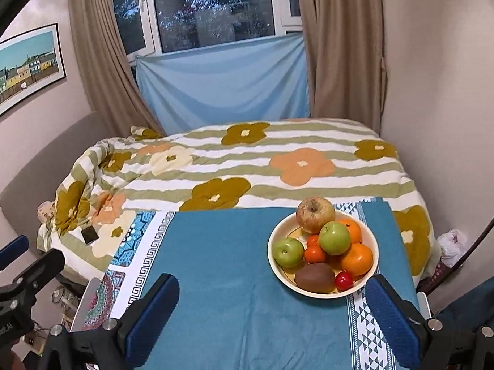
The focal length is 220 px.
Input: how wide is the kiwi at (315, 276), more than 1 inch? Reply YES or NO.
Output: YES
Input: Which has the lower depth value, the kiwi at (315, 276) or the bowl at (288, 228)?
Output: The kiwi
